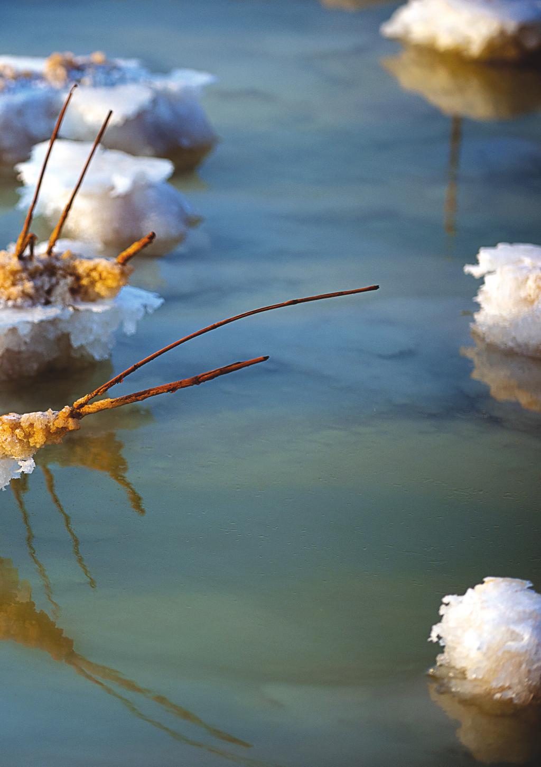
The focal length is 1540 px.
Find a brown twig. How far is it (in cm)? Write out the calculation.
Location: (208, 329)
Endpoints: (75, 402), (379, 285)
Apparent size = √((379 - 75)² + (402 - 285)²) = 326 px
Real size ≈ 23.1 cm
Distance = focal length × real size / apparent size = 1540 × 23.1 / 326 = 109.1 cm
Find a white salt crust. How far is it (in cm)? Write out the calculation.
Location: (110, 195)
Endpoints: (16, 166), (198, 221)
Apparent size = √((198 - 16)² + (221 - 166)²) = 190 px
Real size ≈ 19.7 cm
Distance = focal length × real size / apparent size = 1540 × 19.7 / 190 = 159.7 cm
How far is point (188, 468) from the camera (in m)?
1.230
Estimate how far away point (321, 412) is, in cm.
131.0
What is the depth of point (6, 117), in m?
1.810
